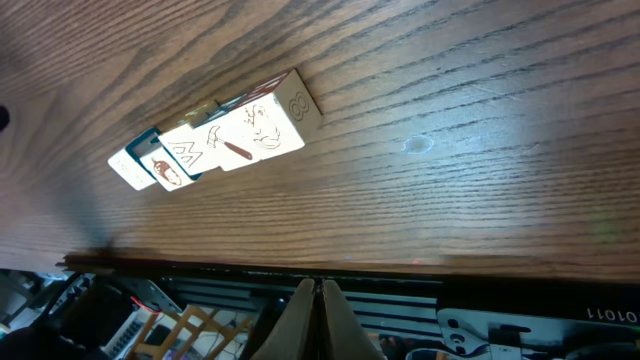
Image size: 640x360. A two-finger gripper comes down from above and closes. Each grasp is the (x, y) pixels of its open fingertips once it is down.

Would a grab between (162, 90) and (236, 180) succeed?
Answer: Yes

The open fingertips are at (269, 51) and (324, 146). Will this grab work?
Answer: No

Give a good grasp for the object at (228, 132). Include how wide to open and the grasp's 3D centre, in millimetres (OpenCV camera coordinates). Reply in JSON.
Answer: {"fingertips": [[173, 88], [237, 177]], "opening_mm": 69, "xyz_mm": [-70, -27, 209]}

